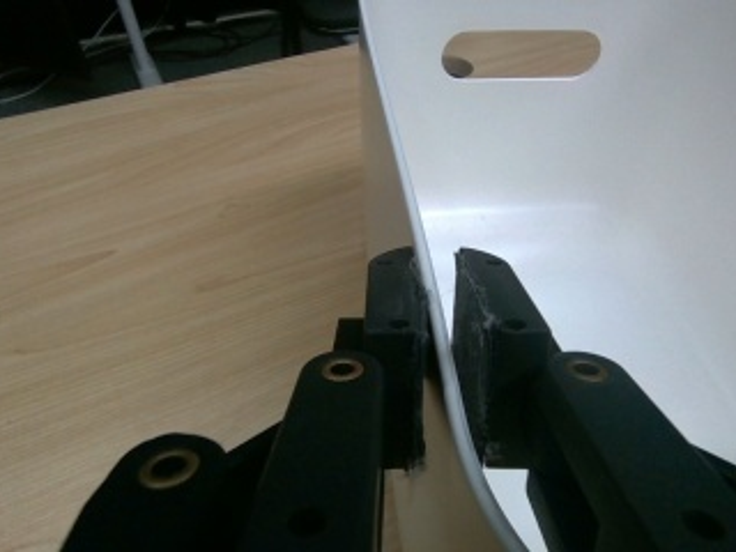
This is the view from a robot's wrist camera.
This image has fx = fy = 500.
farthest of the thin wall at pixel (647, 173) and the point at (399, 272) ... The thin wall at pixel (647, 173)
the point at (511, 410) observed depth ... 79 millimeters
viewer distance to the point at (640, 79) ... 267 millimeters
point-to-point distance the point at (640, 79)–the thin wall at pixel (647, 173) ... 52 millimeters
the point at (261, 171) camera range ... 357 millimeters
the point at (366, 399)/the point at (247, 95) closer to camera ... The point at (366, 399)
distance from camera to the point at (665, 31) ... 252 millimeters
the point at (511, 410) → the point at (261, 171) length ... 310 millimeters
